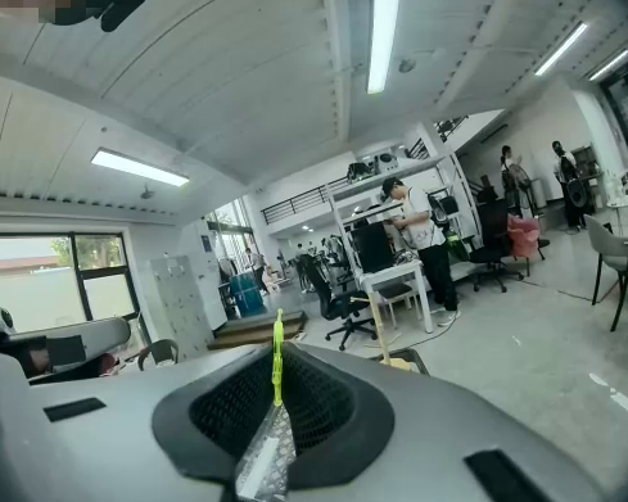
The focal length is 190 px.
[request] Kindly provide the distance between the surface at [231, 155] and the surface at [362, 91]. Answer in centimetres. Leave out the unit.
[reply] 195
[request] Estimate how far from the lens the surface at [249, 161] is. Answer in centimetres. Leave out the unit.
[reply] 273
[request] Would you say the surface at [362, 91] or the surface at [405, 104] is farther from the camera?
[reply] surface at [405, 104]
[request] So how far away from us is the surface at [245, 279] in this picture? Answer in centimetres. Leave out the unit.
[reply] 410
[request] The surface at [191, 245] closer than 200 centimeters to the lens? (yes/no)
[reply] No
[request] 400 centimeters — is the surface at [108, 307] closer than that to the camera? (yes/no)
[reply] Yes
